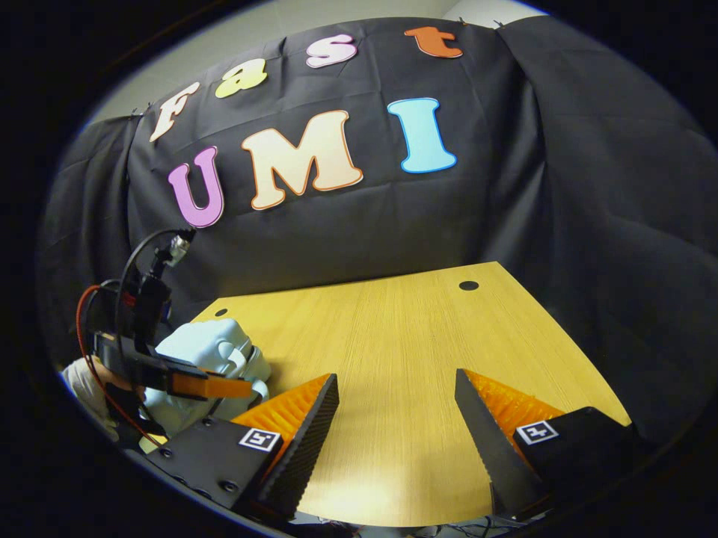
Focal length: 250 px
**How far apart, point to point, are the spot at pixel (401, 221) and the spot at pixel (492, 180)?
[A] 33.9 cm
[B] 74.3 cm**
[A] 33.9 cm

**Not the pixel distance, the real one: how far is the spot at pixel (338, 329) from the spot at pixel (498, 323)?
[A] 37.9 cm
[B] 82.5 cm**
[A] 37.9 cm

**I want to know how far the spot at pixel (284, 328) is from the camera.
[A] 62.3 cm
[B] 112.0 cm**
[A] 62.3 cm

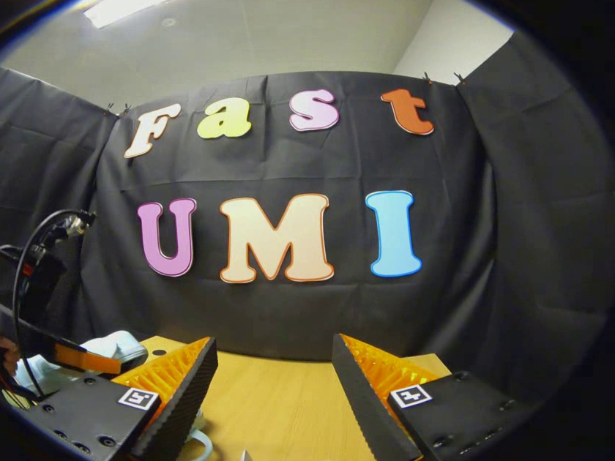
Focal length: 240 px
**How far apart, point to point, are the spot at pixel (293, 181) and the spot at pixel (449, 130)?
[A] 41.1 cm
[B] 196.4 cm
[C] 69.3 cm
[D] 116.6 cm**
[C] 69.3 cm

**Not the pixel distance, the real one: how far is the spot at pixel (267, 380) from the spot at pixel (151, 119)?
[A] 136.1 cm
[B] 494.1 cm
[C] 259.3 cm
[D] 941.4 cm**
[A] 136.1 cm

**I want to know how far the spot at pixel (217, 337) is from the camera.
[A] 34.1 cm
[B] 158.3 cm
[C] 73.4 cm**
[C] 73.4 cm

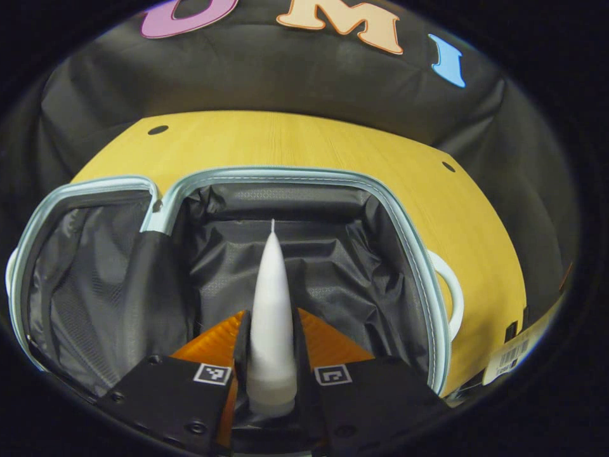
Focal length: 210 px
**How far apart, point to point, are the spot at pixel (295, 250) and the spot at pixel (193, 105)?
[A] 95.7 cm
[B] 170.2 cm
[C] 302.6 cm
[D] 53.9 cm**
[D] 53.9 cm

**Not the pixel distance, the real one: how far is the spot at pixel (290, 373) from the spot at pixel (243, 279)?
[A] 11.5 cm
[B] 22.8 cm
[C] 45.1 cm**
[A] 11.5 cm

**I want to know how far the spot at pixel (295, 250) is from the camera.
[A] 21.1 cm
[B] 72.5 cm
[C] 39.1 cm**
[A] 21.1 cm

